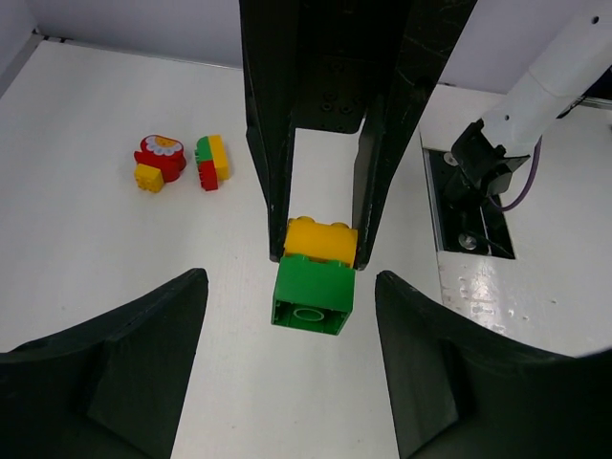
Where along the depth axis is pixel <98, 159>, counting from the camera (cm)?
Pixel <98, 159> sits 55.0 cm from the camera.
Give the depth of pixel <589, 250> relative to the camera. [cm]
Pixel <589, 250> sits 59.3 cm from the camera.
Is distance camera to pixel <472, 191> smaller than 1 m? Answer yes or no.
Yes.
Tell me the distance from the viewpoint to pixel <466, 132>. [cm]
From where the picture was taken, pixel <466, 132> is about 50.2 cm away.
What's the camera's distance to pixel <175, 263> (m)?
The range from the camera to pixel <175, 263> is 0.485 m.
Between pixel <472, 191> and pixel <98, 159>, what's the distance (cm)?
Taking depth into account, pixel <472, 191> and pixel <98, 159> are 55.6 cm apart.
